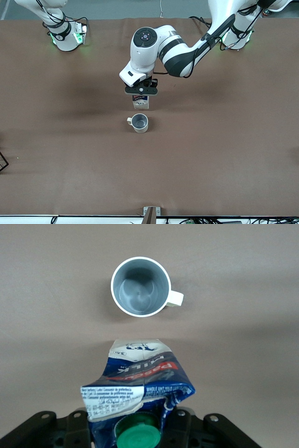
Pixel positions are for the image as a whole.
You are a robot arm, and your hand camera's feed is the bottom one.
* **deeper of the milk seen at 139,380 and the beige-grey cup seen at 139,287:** the beige-grey cup
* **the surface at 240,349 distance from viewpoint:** 14.9 in
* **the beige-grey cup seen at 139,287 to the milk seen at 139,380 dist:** 9.9 in
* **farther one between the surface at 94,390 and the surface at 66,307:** the surface at 66,307
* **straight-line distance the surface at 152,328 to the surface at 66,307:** 6.4 in
